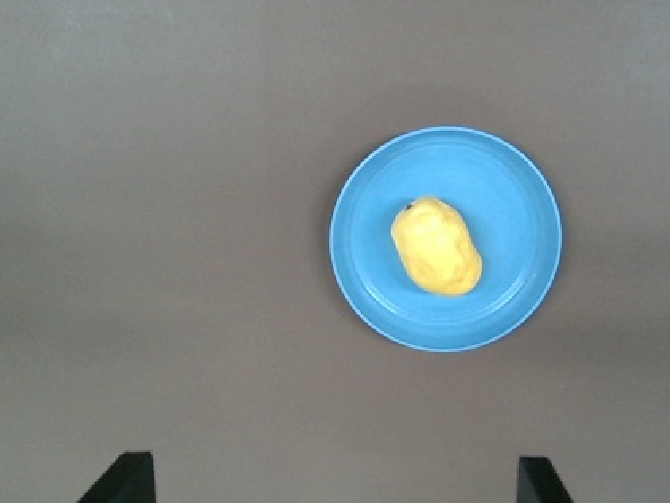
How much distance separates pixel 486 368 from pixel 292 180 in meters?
0.250

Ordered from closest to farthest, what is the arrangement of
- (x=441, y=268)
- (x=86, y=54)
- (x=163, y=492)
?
(x=441, y=268) < (x=86, y=54) < (x=163, y=492)

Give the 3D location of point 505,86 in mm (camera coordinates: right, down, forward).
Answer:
(144, -139, 508)

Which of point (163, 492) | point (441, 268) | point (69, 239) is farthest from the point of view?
point (163, 492)

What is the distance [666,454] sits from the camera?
1.872 feet

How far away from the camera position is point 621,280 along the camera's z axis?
0.536 metres

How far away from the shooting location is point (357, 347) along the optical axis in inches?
22.76

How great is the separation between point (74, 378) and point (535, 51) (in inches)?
20.56

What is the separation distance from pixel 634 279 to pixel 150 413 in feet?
1.559

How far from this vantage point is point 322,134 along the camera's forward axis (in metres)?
0.535

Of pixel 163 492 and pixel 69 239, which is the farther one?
pixel 163 492

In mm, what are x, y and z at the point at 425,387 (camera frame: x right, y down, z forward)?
(87, 129, 581)

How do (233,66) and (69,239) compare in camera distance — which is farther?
(69,239)

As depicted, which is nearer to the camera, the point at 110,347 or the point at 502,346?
the point at 502,346

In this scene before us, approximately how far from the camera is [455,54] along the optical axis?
19.96 inches

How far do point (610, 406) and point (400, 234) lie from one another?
0.874ft

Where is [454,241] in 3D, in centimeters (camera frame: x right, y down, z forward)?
(9.8, -0.8, 49.8)

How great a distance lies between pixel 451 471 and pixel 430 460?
2.4 centimetres

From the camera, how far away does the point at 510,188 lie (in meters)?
0.519

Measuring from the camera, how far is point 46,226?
22.92 inches

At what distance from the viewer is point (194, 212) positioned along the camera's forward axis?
1.850 feet

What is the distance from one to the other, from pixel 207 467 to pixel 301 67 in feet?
1.302

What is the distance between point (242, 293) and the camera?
57.8 centimetres
